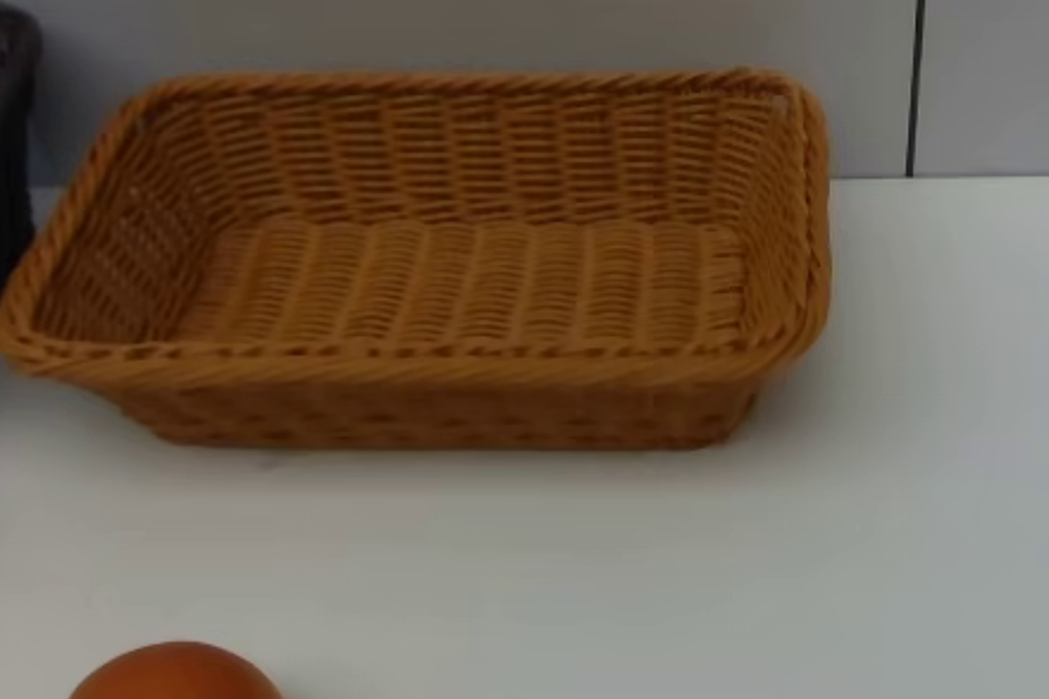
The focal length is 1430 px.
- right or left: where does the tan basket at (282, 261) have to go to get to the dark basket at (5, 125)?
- Left.
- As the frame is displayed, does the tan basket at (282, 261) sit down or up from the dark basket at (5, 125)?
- Down.
